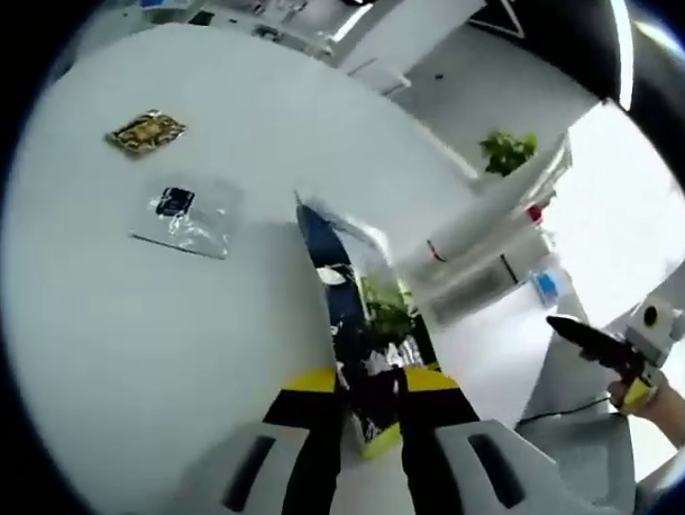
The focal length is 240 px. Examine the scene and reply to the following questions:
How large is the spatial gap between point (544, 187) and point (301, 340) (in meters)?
0.216

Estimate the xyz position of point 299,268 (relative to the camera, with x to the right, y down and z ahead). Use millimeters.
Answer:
(-28, 7, 152)

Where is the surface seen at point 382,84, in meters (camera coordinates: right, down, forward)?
(0.189, -0.930, 1.021)

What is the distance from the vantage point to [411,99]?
8.337ft

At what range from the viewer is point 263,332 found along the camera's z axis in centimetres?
11.6

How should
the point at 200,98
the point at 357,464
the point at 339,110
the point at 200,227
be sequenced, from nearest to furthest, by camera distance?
the point at 357,464, the point at 200,227, the point at 200,98, the point at 339,110

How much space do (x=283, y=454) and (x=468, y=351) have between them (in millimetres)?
217

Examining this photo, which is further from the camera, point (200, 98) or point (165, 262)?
point (200, 98)

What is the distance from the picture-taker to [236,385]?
92 millimetres

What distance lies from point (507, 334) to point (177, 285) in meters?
0.394

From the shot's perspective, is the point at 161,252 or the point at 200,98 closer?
the point at 161,252

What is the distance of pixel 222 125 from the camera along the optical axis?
0.617ft

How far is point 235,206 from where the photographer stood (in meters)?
0.149

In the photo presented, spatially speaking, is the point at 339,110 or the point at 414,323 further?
the point at 339,110

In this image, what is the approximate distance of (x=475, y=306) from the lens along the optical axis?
17.5 centimetres

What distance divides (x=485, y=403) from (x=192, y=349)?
0.825 ft

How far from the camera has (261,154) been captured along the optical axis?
0.639 feet

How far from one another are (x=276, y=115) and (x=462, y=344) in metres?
0.338

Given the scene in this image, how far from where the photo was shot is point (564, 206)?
4.624 ft

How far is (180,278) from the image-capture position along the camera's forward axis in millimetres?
104

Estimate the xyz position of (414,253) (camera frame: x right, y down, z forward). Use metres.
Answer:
(0.068, -0.004, 0.217)

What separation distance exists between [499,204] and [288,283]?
0.162 metres

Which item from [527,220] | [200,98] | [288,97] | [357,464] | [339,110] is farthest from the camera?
[339,110]
